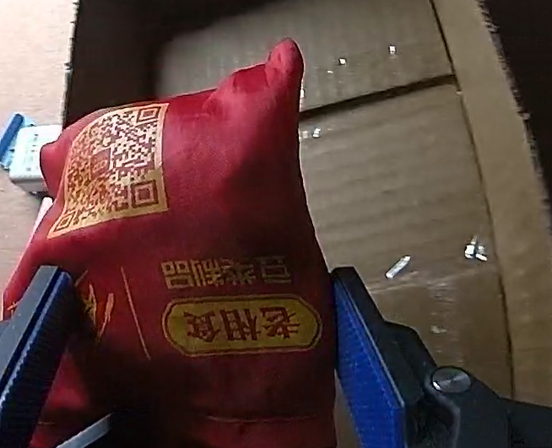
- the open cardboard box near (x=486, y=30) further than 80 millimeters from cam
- yes
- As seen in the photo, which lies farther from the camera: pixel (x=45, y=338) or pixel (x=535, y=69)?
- pixel (x=535, y=69)
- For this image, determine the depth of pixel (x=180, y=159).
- about 113 millimeters
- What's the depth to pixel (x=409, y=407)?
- about 78 millimeters
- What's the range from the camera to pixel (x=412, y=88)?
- about 216 millimeters
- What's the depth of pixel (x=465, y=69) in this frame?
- about 191 millimeters
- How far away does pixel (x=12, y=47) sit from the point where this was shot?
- about 345 millimeters
